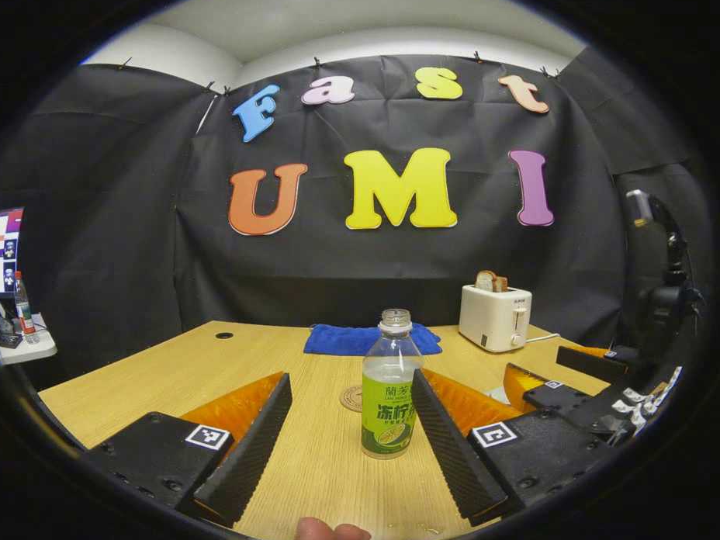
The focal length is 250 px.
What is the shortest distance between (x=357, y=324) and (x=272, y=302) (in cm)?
28.0

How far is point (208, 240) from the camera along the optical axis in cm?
76.0

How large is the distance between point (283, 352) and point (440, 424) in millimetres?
507

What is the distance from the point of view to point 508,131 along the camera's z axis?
0.68m

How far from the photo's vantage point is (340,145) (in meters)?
0.75

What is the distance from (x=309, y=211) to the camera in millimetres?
752

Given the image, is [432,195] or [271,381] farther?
[432,195]

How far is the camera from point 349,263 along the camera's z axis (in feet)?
2.36

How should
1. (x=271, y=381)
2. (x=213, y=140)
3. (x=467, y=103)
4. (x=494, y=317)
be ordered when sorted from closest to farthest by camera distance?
(x=271, y=381) < (x=494, y=317) < (x=467, y=103) < (x=213, y=140)

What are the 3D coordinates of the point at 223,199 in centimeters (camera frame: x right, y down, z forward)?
(-50.8, -30.5, 79.1)

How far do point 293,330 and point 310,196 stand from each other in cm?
47.8

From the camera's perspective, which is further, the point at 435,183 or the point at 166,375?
the point at 435,183

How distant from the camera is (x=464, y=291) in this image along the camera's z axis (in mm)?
626

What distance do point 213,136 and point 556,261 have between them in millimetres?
1463

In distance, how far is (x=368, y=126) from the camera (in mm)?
743

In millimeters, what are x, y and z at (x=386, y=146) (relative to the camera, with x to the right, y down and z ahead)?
(93, -467, 728)

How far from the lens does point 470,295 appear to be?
1.937ft

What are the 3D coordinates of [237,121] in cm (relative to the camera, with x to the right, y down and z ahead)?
(-53.9, -76.7, 82.5)

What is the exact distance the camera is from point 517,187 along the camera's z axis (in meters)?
0.67

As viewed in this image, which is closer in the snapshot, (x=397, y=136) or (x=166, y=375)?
(x=166, y=375)

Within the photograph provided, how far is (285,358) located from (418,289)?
0.43 meters

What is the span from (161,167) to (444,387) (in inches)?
43.12

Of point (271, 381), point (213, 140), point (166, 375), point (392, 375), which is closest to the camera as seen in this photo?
point (271, 381)
